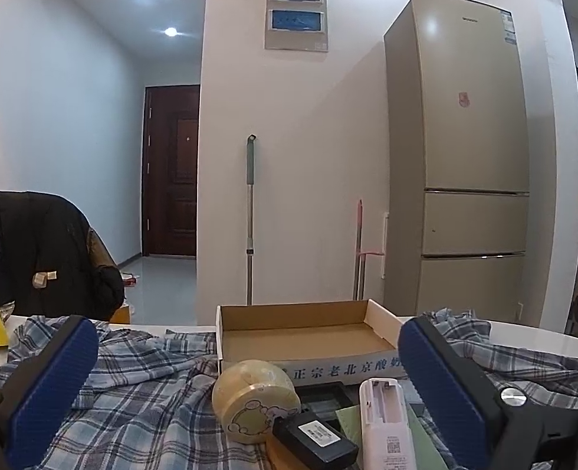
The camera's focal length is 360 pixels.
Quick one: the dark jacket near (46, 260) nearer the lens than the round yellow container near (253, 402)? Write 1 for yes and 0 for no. 0
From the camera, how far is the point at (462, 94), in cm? Around 123.8 centimeters
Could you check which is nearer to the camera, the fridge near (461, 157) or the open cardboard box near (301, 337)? The open cardboard box
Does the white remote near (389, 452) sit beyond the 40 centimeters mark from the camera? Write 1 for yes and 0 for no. 0
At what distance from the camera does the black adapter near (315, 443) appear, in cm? Around 24.4 centimeters
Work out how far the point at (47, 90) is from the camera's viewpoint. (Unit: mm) Around 2043 millimeters
